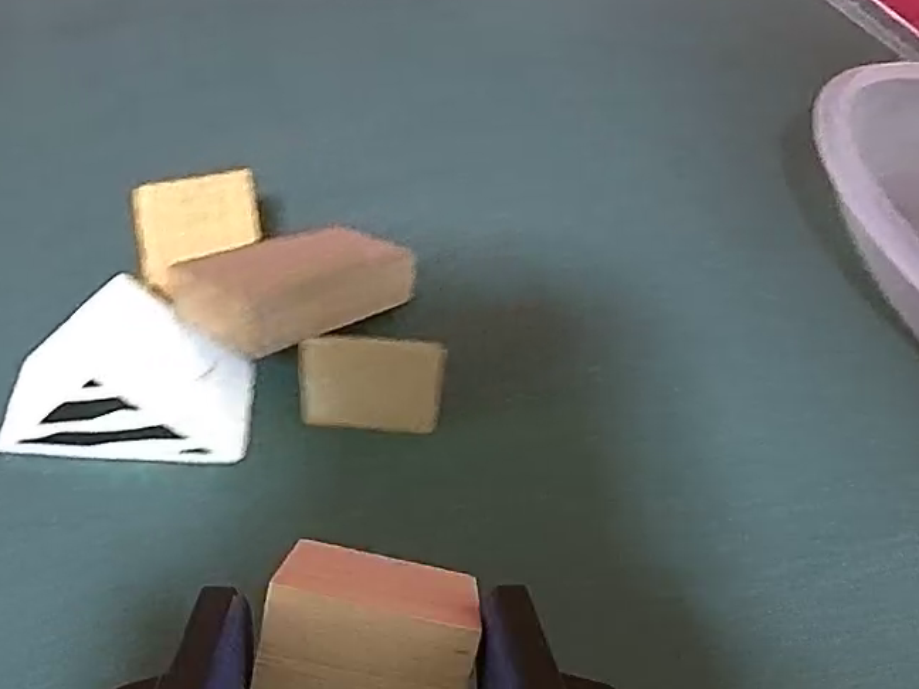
<question>Is the white striped wedge too wide for a 100 mm grip? Answer in JSON.</question>
<answer>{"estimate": false}</answer>
<question>Please say which way the white striped wedge must be moved horizontally for it to be centred in this photo. Answer in JSON.</question>
<answer>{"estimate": "right"}</answer>
<question>If the robot picked up the pale wooden cube located at (363, 688), would it need to carry it left or right to reach the white striped wedge? Answer in JSON.</question>
<answer>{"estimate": "left"}</answer>
<question>Does sliding the pale wooden cube located at (363, 688) across to the white striped wedge bring it closer to the camera or take it farther from the camera? Answer in JSON.</question>
<answer>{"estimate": "farther"}</answer>
